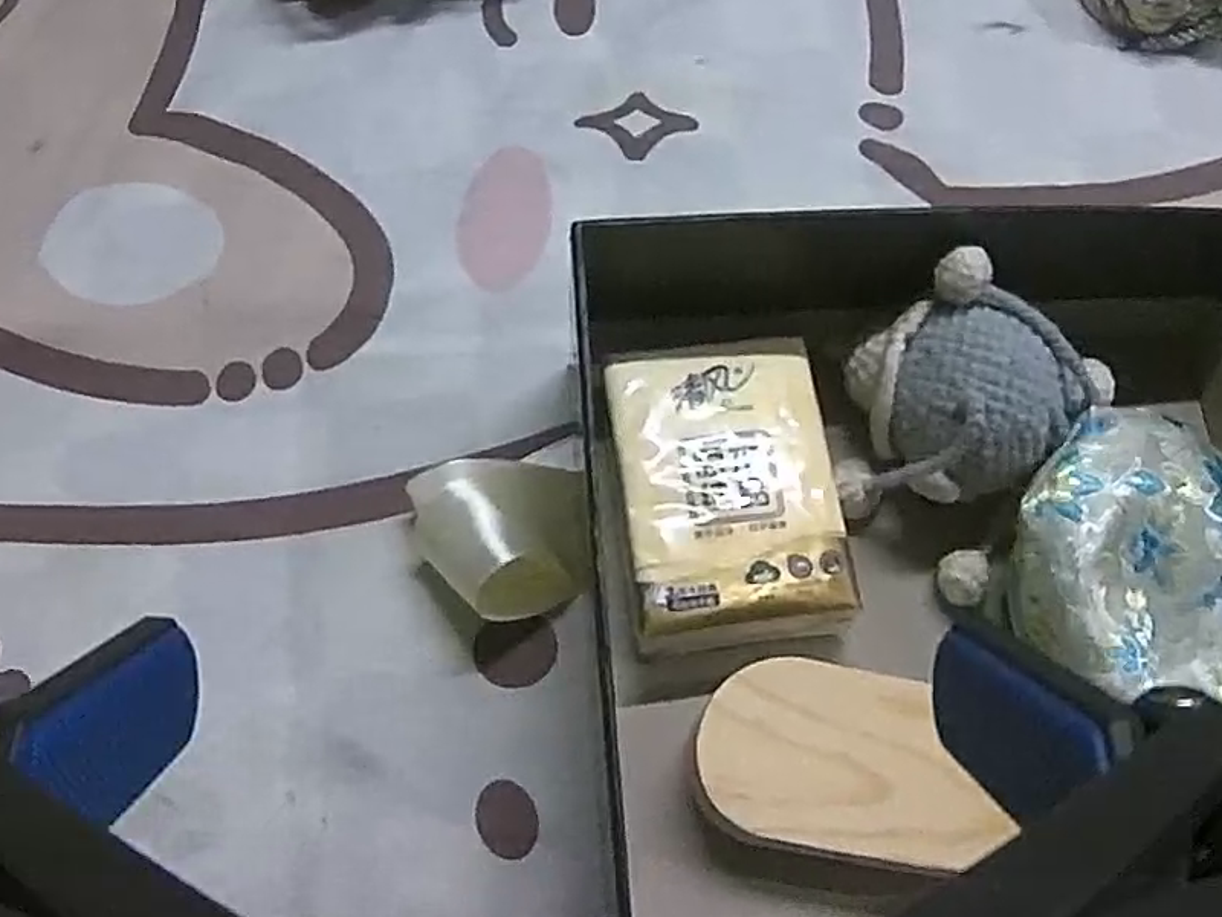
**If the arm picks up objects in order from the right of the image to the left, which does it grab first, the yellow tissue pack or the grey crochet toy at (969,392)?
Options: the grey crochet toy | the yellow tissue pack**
the grey crochet toy

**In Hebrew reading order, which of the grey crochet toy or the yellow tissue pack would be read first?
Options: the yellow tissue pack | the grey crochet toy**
the grey crochet toy

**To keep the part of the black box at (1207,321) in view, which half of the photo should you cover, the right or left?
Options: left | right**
left

